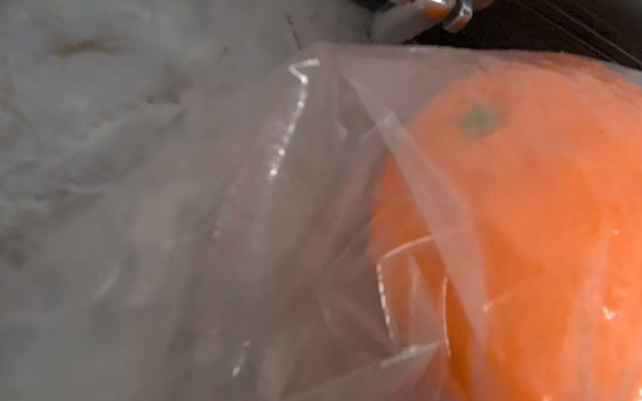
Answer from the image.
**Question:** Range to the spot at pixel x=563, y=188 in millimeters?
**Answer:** 85

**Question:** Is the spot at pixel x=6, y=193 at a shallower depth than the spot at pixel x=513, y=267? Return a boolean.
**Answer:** False

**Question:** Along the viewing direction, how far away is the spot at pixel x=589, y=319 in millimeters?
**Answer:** 81

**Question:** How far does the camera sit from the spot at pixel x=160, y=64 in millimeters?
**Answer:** 126

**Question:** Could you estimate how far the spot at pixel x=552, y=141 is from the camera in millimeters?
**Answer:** 89

